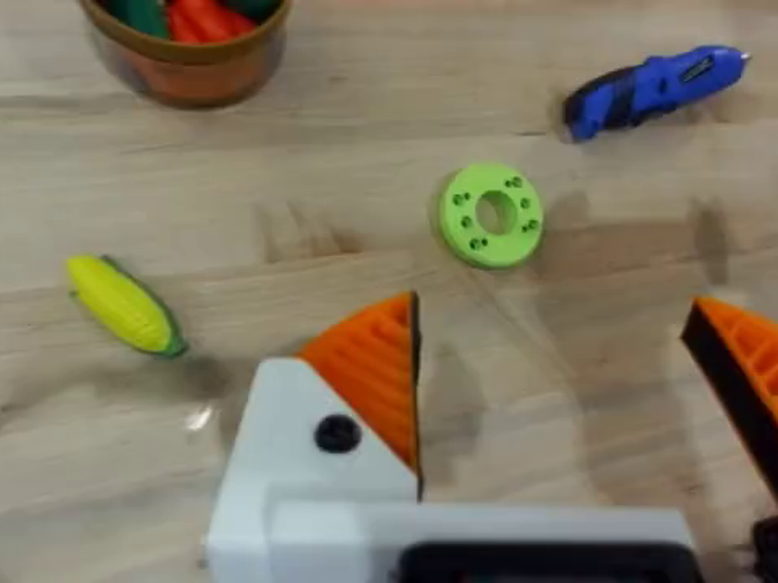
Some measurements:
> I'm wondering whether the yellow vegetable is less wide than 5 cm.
yes
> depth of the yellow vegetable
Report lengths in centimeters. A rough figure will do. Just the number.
38
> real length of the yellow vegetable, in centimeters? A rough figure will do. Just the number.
9
